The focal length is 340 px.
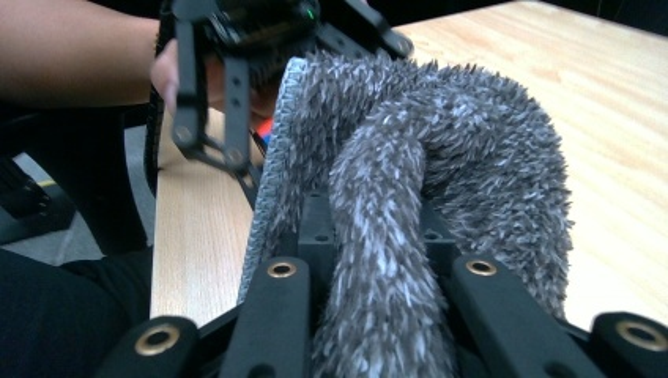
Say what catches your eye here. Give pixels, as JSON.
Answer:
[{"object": "cloth", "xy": [426, 181]}]

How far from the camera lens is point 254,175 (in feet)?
0.456

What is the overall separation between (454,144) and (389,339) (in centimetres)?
5.0

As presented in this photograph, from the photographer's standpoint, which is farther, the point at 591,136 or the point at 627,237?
the point at 591,136

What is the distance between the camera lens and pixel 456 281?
6.6cm

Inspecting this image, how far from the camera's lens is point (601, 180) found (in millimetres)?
253

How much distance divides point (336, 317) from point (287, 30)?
5.09 inches

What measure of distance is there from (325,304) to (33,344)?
0.663ft

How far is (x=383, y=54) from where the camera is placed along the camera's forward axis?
165 millimetres

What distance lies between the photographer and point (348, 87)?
0.282 ft

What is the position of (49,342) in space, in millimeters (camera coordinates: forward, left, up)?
(188, 157, -85)

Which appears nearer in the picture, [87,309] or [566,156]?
[87,309]

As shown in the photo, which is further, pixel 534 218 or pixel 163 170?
pixel 163 170

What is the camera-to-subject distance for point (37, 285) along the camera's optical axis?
0.691ft

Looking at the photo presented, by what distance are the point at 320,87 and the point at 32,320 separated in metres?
0.219

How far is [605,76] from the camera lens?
361 millimetres

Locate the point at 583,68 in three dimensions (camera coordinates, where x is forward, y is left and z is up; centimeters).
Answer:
(37.9, -27.9, 13.4)

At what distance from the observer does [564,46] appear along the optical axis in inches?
16.61
